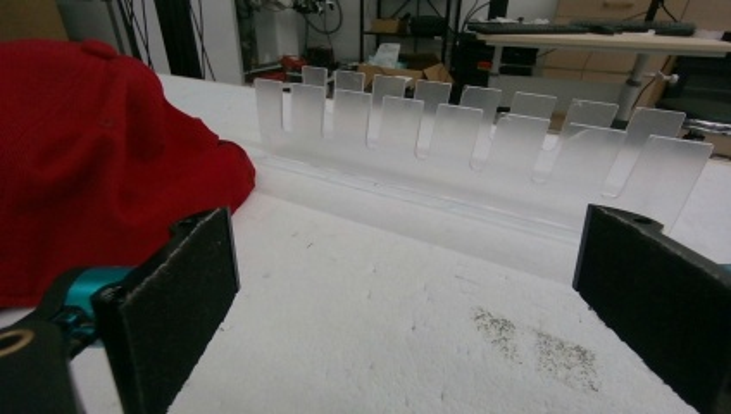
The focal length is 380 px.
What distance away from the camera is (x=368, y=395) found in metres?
0.138

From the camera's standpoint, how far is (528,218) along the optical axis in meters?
0.244

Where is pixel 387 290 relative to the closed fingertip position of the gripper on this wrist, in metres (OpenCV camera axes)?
(0.002, 0.035, 0.074)

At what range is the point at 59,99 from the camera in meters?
0.184

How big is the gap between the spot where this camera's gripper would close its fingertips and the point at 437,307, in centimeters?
8.0

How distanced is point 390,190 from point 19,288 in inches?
8.36

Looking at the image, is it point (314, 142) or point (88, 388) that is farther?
point (314, 142)

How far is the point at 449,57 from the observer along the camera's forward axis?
273.9 cm

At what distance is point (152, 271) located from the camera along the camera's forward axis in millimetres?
63

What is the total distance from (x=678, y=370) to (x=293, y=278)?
6.16 inches

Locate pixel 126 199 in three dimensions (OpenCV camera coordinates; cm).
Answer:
(-12.6, -0.4, 19.6)

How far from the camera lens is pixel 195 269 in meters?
0.075

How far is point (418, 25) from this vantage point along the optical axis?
2.756 m

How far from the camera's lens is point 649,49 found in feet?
3.789

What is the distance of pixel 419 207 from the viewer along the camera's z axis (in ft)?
0.839

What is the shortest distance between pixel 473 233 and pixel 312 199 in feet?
0.365

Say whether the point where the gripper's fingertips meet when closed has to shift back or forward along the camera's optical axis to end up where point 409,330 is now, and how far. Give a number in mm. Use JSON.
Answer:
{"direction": "forward", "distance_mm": 52}

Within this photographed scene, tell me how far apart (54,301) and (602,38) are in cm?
151.4

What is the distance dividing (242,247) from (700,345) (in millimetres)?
198

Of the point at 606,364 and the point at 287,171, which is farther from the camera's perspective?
the point at 287,171

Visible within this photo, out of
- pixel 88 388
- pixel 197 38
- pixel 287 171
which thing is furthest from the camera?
pixel 197 38

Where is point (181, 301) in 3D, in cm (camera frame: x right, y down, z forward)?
(-3.4, 1.8, 7.0)

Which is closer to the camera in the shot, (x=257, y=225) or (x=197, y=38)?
(x=257, y=225)

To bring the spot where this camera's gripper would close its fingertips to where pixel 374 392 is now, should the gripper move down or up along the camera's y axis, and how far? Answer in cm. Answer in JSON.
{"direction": "down", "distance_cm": 6.3}

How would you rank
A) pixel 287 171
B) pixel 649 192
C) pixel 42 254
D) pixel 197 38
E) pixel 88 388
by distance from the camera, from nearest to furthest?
pixel 88 388 → pixel 42 254 → pixel 649 192 → pixel 287 171 → pixel 197 38

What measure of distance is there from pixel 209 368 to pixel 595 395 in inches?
5.82

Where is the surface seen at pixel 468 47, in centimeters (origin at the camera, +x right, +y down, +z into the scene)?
(68.4, -105.6, 248.1)
